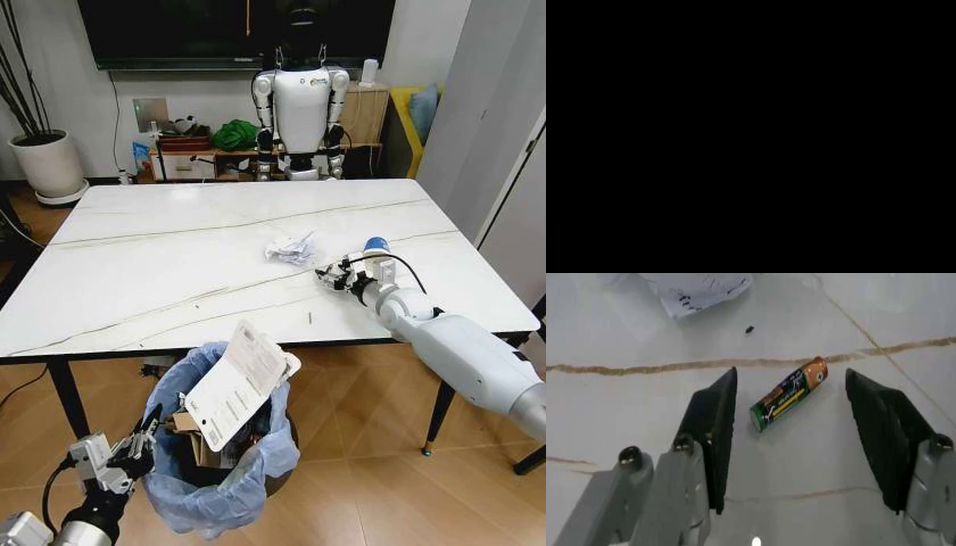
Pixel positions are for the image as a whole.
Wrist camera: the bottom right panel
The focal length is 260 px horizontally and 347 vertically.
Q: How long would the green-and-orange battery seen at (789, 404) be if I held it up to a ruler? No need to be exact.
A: 48mm
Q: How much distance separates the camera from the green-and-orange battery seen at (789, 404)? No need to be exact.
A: 131mm
